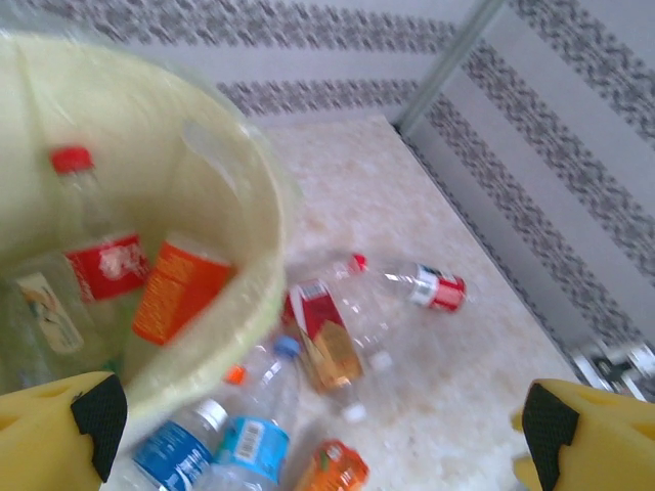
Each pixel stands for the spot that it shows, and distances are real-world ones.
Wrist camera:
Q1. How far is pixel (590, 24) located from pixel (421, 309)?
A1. 53.7 cm.

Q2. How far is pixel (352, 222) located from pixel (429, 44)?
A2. 39.8 cm.

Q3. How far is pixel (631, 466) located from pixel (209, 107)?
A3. 30.5 cm.

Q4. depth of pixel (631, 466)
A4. 6.3 cm.

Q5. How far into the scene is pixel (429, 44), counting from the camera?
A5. 78.9 cm.

